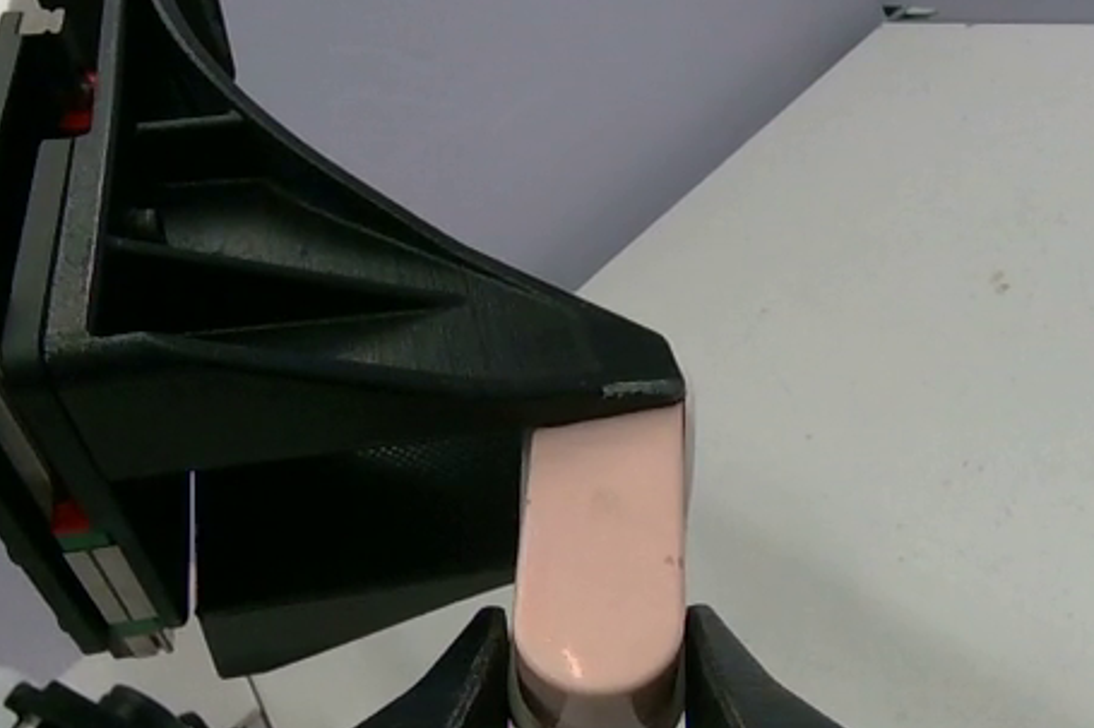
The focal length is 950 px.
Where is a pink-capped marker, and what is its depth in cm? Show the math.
Position in the image: (597, 702)
Opposite edges: (518, 587), (684, 592)
Span in the image = sqrt((684 - 518)^2 + (592 - 587)^2) = 166 px
Actual span: about 2.1 cm
Depth = focal length * actual span / span in the image = 950 * 2.1 / 166 = 12.0 cm
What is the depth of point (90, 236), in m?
0.116
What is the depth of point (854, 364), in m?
0.521
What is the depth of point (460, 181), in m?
0.687
